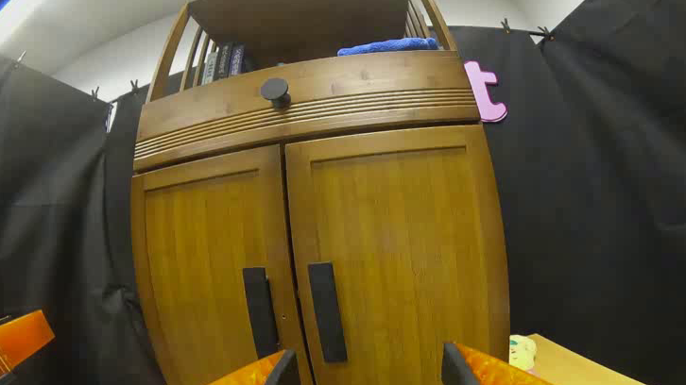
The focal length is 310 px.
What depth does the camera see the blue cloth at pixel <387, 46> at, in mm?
472 millimeters.
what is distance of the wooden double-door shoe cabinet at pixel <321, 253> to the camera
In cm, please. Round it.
39 centimeters.
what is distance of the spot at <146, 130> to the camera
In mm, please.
455 millimeters.
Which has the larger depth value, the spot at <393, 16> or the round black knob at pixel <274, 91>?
The spot at <393, 16>.
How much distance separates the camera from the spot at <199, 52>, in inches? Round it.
29 inches.
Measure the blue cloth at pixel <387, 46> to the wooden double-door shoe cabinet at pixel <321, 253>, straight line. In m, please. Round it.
0.41 meters.
